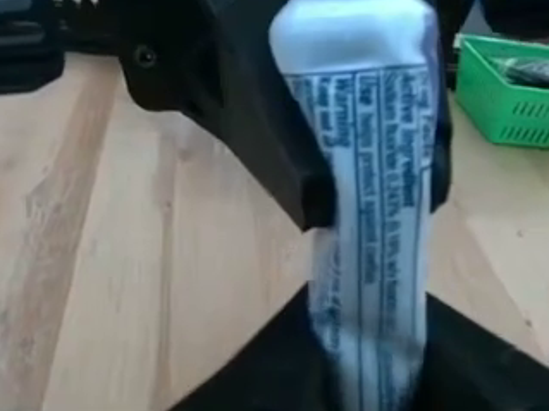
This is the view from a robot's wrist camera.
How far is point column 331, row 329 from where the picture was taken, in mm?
I'd estimate 78 mm.
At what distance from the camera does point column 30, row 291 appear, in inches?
It's 10.3 in away.
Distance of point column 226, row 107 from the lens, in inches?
The camera is 3.3 in from point column 226, row 107.
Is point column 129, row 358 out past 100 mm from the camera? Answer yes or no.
Yes
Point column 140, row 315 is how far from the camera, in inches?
Approximately 10.2 in.
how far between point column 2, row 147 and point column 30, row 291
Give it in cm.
Straight line: 12.7 cm.
